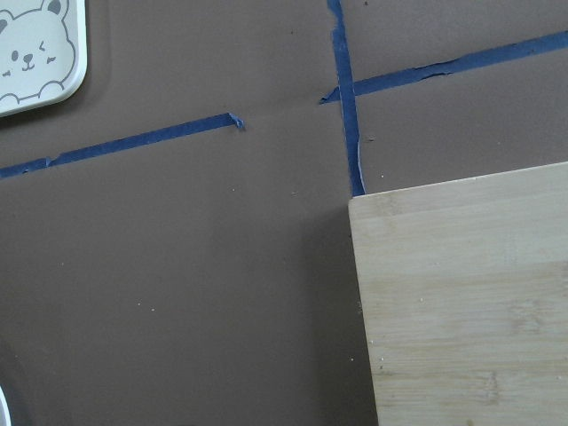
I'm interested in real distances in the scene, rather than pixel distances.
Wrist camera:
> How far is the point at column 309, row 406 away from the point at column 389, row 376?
0.065 m
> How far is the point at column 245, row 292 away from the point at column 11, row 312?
0.234 m
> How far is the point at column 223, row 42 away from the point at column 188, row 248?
0.163 m
